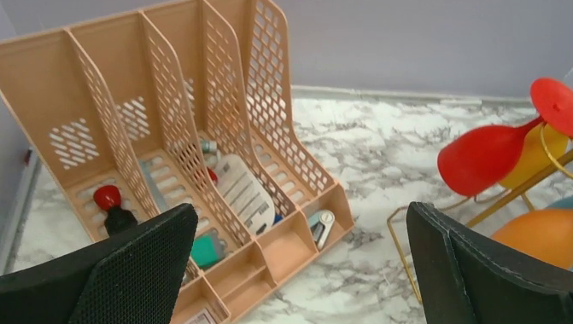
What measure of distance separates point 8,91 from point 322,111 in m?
0.525

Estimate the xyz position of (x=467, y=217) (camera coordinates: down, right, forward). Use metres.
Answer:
(0.109, 0.352, 0.687)

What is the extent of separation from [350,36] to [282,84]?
24.4 centimetres

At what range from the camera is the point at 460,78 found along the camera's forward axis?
858mm

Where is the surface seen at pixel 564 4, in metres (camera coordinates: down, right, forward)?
(-0.326, 0.574, 0.710)

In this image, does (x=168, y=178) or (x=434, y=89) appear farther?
(x=434, y=89)

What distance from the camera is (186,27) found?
0.505 meters

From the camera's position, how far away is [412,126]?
0.804 meters

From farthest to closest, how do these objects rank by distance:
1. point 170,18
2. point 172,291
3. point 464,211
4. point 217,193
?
point 464,211
point 217,193
point 170,18
point 172,291

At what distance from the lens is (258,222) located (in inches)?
22.09

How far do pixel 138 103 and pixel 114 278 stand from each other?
51.0 centimetres

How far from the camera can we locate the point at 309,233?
0.547 metres

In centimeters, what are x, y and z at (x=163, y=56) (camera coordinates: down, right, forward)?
(-12.7, -14.7, 46.1)

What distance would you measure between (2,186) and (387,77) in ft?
2.402

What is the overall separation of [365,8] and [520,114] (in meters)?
0.534

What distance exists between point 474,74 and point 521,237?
582mm

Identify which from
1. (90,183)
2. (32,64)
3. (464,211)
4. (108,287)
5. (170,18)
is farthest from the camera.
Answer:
(464,211)

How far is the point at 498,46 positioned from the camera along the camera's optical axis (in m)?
0.787

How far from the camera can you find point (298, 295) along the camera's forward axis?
55.7 cm

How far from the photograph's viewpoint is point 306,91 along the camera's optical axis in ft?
2.668

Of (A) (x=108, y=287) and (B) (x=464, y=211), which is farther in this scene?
(B) (x=464, y=211)

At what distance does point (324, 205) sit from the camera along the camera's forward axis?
607 mm

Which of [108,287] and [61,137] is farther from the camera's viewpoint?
[61,137]
